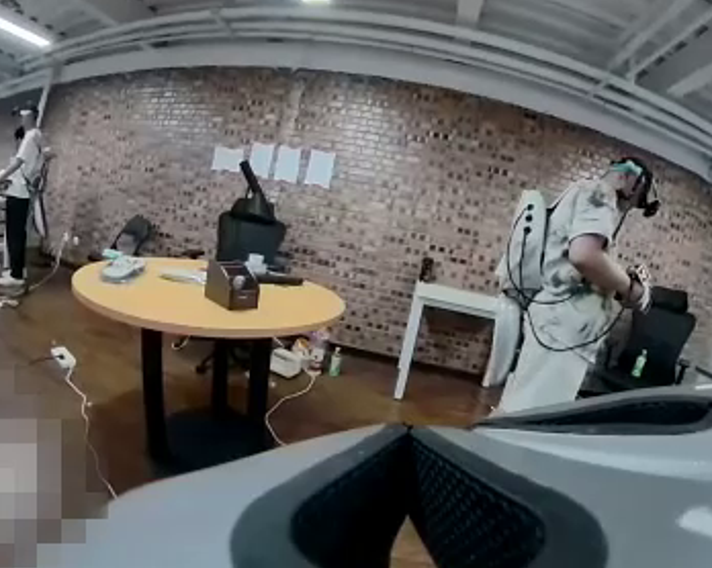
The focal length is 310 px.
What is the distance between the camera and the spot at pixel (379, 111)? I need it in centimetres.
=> Approx. 236.8 centimetres.
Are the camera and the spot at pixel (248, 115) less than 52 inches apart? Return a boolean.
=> False
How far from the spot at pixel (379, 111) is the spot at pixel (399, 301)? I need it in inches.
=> Approx. 63.4 inches.
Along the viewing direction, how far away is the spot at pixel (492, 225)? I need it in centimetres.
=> Approx. 230.5 centimetres.
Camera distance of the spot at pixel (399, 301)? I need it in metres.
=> Approx. 2.520 metres.
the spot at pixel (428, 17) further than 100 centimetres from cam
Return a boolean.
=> True
